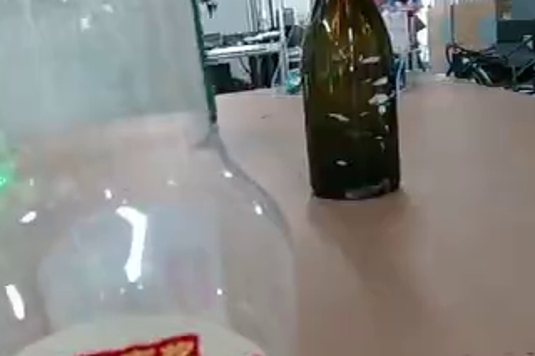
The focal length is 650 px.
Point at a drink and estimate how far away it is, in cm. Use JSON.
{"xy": [119, 313], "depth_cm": 9.0}
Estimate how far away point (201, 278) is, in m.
0.096
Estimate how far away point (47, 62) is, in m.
0.096
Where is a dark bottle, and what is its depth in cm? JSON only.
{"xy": [348, 81], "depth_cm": 56.5}
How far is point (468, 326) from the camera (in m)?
0.335
